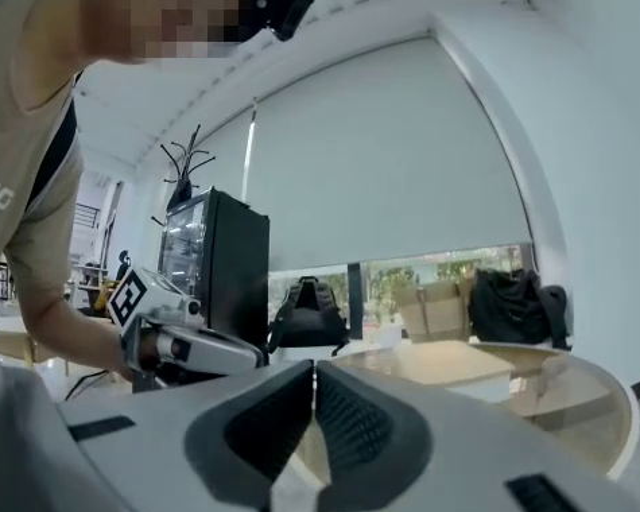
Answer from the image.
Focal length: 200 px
Work out how much farther the surface at (162,200) lies from the camera than the surface at (244,186) does. I need it in m.
~0.82 meters.
When you look at this photo, can you tell me which of the two, the surface at (387,92) or the surface at (297,99), is positioned farther away from the camera that took it?
The surface at (297,99).
Length of the straight line joining the surface at (143,174) and the surface at (244,186) (m)?
~2.78 meters.
Depth reading at the surface at (143,174) (m)?
~2.72 meters.
What depth does the camera see the surface at (140,310) at (m)?
~0.17 meters.
How far away does the surface at (404,222) sit from the point where this was shot (m)?
~1.01 meters.
